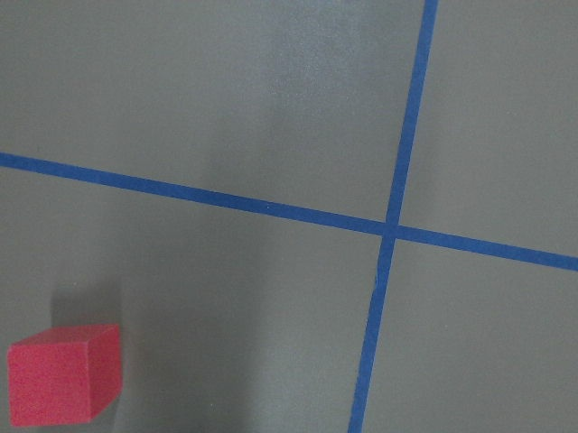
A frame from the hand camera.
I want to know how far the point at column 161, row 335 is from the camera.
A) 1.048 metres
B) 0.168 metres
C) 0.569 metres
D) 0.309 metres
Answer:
D
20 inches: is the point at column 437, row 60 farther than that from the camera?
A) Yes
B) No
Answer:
B
